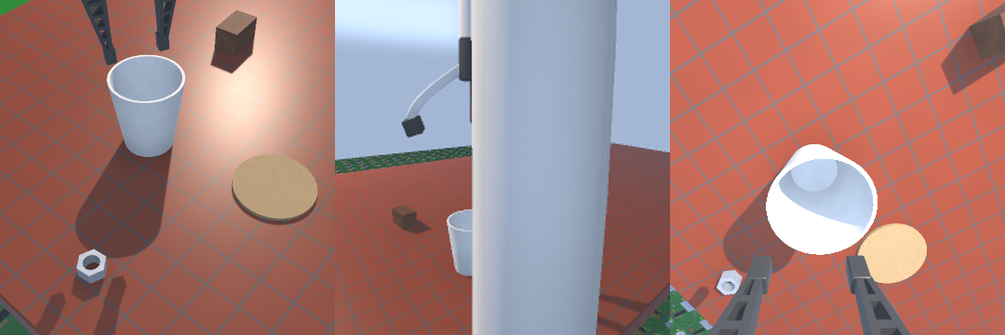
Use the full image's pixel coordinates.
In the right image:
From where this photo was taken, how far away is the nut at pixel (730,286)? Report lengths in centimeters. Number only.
27.6
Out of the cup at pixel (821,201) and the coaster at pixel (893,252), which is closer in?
cup
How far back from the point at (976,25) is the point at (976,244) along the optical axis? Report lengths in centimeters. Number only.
9.8
